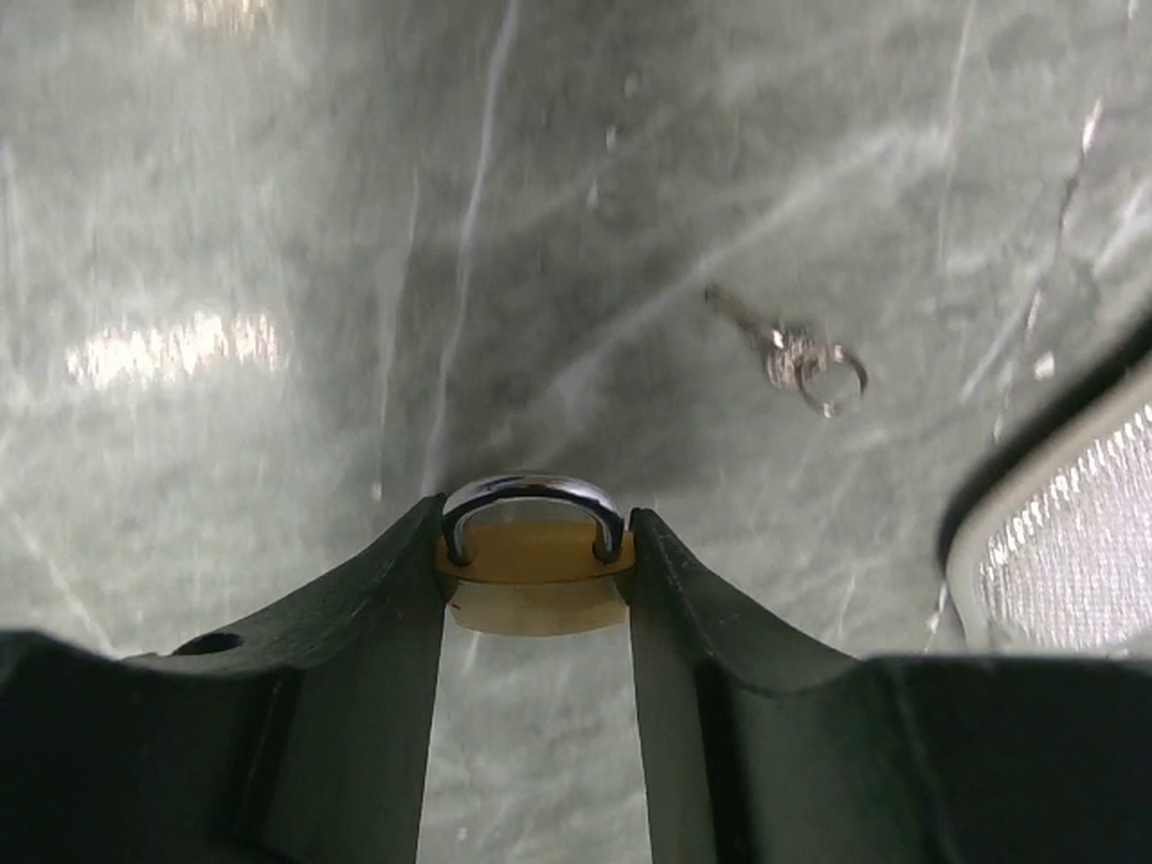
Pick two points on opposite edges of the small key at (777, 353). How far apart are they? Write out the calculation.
Physical span ≈ 1.2 cm
Opposite edges: (765, 375), (792, 328)
Span in the image = sqrt((792 - 765)^2 + (375 - 328)^2) = 54 px
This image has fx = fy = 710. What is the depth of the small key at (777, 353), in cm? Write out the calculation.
Depth = focal length * physical span / span in the image = 710 * 1.2 / 54 = 15.8 cm
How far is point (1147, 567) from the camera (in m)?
0.201
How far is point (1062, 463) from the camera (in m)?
0.176
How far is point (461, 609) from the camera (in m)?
0.138
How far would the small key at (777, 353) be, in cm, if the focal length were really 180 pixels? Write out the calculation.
Depth = focal length * physical span / span in the image = 180 * 1.2 / 54 = 4.0 cm
